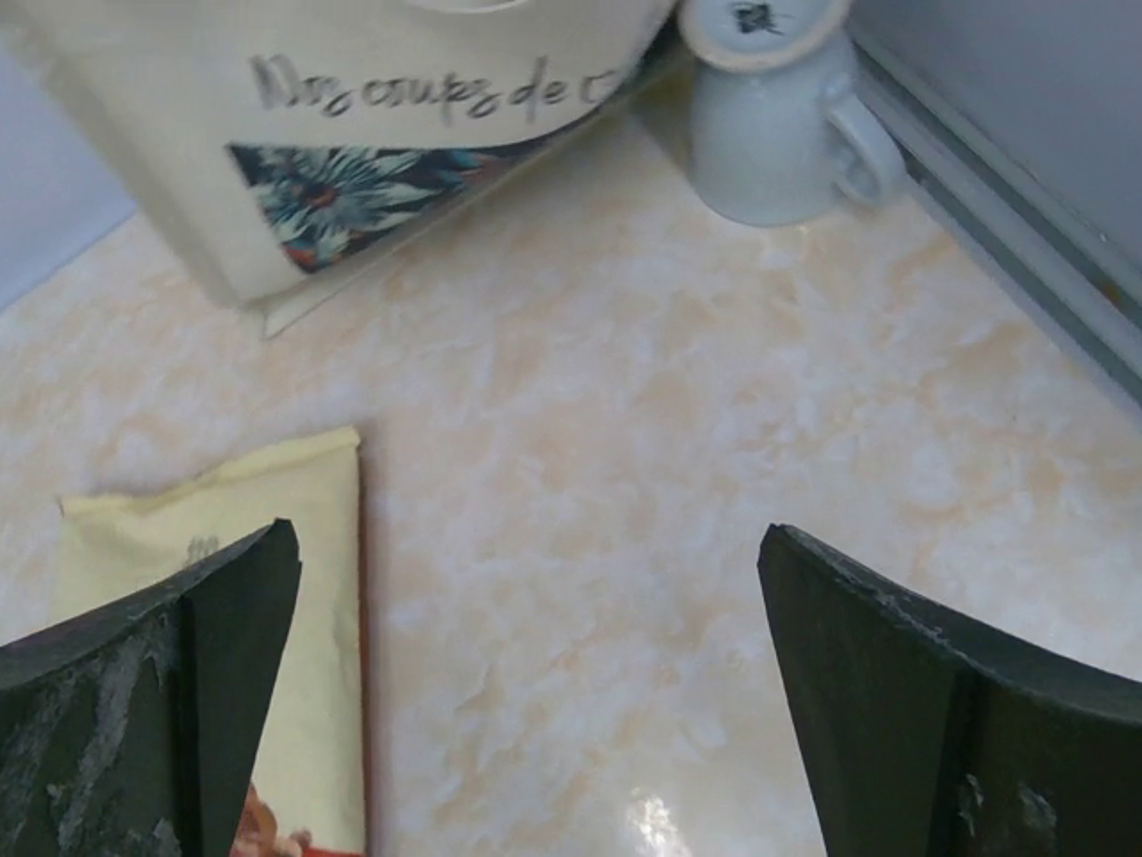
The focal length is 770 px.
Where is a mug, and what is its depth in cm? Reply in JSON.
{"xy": [793, 147], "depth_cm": 33.2}
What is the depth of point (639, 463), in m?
0.360
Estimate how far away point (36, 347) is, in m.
0.513
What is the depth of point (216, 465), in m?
0.436
